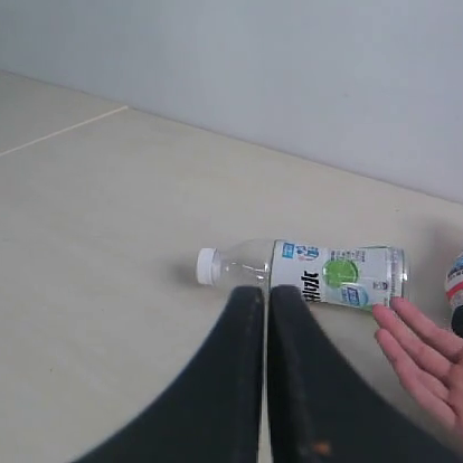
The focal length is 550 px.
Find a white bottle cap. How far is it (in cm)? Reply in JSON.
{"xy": [206, 256], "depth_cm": 61.6}
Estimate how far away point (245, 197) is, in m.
0.831
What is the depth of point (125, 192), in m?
0.853
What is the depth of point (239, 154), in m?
0.964
